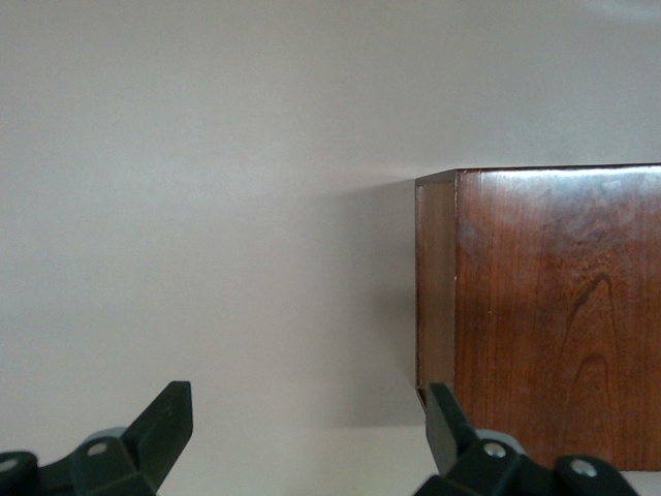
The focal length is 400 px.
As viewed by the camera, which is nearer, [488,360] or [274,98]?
[488,360]

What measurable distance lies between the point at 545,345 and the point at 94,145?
2.223ft

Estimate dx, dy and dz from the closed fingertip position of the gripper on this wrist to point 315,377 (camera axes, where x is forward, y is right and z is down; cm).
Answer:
(49.3, -2.0, 14.3)

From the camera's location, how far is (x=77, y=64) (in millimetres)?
595

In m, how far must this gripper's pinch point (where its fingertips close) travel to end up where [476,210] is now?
0.312

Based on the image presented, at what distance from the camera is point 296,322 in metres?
0.645

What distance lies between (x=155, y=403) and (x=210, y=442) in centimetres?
62.7

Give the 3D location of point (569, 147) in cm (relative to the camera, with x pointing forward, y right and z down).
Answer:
(60.9, 36.1, -16.1)

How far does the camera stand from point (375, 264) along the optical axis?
63.2 cm

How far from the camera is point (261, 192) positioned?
619 millimetres

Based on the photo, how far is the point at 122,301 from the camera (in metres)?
0.641

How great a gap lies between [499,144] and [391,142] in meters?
0.164

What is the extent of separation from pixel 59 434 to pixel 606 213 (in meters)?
0.864

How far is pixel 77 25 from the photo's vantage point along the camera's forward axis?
58.8 centimetres

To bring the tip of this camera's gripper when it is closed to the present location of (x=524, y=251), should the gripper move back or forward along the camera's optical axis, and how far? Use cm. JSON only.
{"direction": "forward", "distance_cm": 25.3}

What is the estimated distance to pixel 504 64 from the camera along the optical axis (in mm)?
593

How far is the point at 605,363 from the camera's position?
1.419 ft

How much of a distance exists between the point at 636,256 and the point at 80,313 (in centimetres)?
77.1

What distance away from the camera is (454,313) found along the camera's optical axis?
427 millimetres

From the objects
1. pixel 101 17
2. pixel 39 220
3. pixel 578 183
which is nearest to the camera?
pixel 578 183

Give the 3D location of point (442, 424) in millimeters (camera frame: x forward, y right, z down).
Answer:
(126, 34, 54)

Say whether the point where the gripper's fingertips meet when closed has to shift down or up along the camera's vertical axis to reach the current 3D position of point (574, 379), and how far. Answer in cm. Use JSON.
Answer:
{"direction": "down", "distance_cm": 7.7}

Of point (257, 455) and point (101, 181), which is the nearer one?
point (101, 181)

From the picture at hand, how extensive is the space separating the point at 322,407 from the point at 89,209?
1.609 ft

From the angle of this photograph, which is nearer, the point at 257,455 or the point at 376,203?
the point at 376,203

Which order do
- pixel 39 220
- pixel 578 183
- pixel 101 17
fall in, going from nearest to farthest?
pixel 578 183 < pixel 101 17 < pixel 39 220

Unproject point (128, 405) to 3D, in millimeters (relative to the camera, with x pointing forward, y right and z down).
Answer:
(665, -343, 256)
